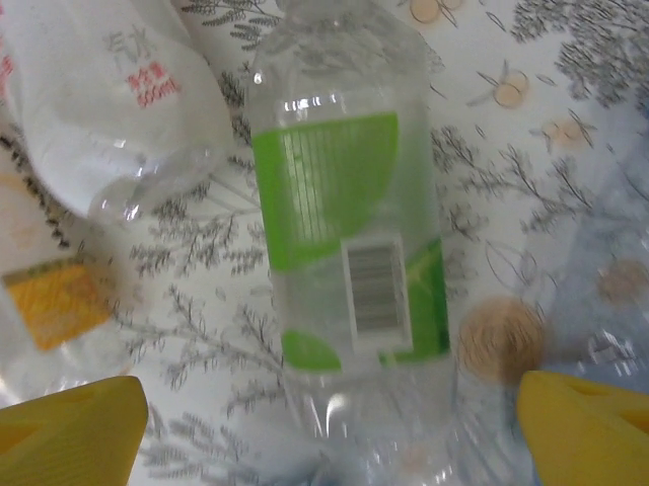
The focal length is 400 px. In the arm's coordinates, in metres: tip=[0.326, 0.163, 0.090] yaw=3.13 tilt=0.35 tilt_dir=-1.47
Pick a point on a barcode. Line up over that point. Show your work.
Barcode: pixel (373, 289)
Going straight down, the gripper lands at: (334, 358)
Error right in the image ≈ 0.011 m
Error up in the image ≈ 0.021 m
Image right, in the arm's axes = (cos(yaw), sin(yaw)) = (cos(3.13), sin(3.13)) = (-1.000, 0.012)
Image up, in the arm's axes = (-sin(yaw), cos(yaw)) = (-0.012, -1.000)
Move = error right * image right + error up * image up = 0.011 * (-1.000, 0.012) + 0.021 * (-0.012, -1.000) = (-0.011, -0.021) m
Goal = tip + move = (0.326, 0.163) + (-0.011, -0.021) = (0.315, 0.142) m
Length of the move = sqrt((-0.011)^2 + (-0.021)^2) = 0.024 m
Lined up before the move (within 0.02 m)? 0.024 >= 0.02, so no
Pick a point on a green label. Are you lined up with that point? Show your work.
Green label: pixel (345, 254)
Going straight down, the gripper lands at: (334, 358)
Error right in the image ≈ 0.003 m
Error up in the image ≈ 0.031 m
Image right, in the arm's axes = (cos(yaw), sin(yaw)) = (cos(3.13), sin(3.13)) = (-1.000, 0.012)
Image up, in the arm's axes = (-sin(yaw), cos(yaw)) = (-0.012, -1.000)
Move = error right * image right + error up * image up = 0.003 * (-1.000, 0.012) + 0.031 * (-0.012, -1.000) = (-0.003, -0.031) m
Goal = tip + move = (0.326, 0.163) + (-0.003, -0.031) = (0.323, 0.132) m
Length of the move = sqrt((-0.003)^2 + (-0.031)^2) = 0.031 m
Lined up (within 0.02 m)? 0.031 >= 0.02, so no
